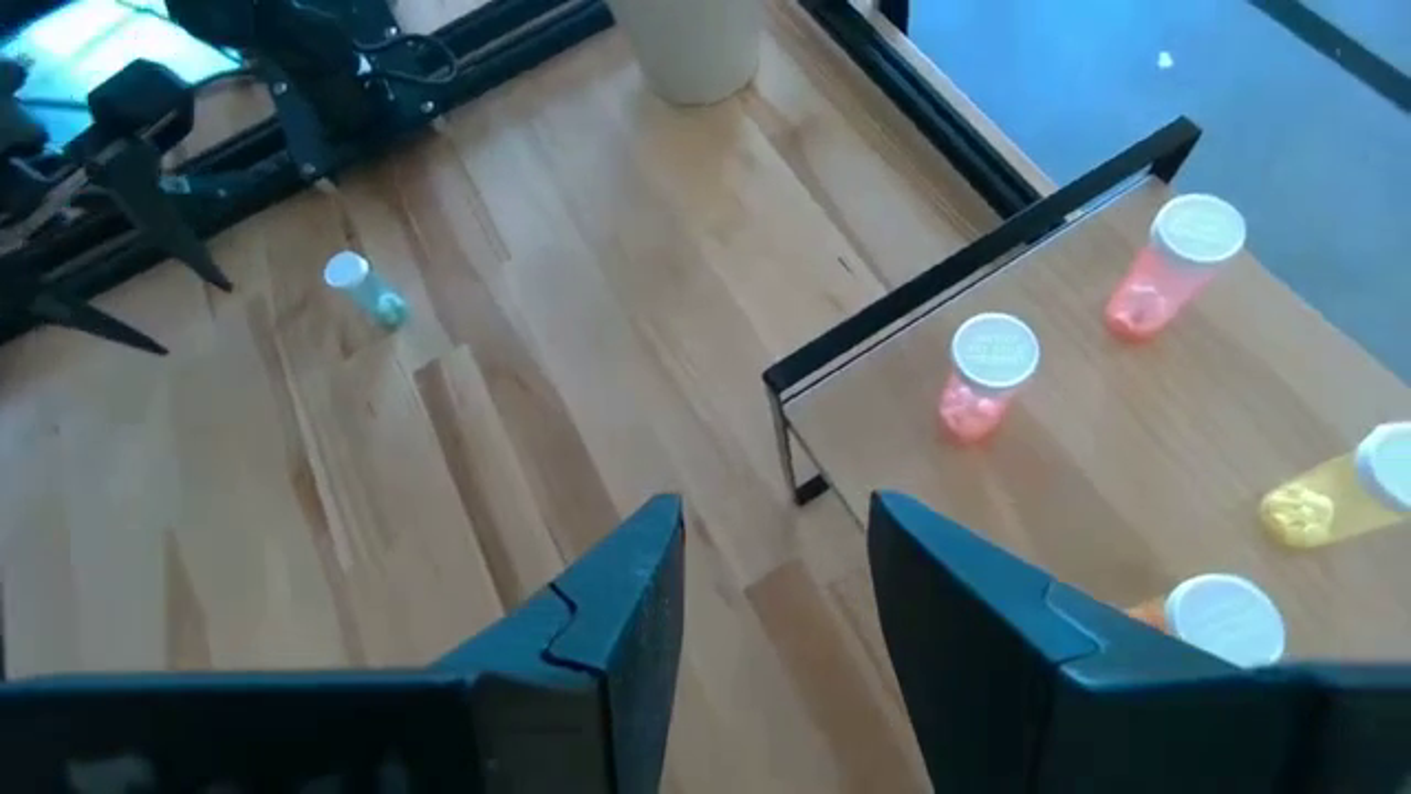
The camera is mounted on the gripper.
**Question:** With y growing downward, would a filter keeping objects whose y is greater than the y of the white cap at (1222,614) keep the pink bottle at (1198,228)?
**Answer:** no

**Question:** Which border of the image, right or left, is nearer to the pink bottle at (1198,228)?
**Answer:** right

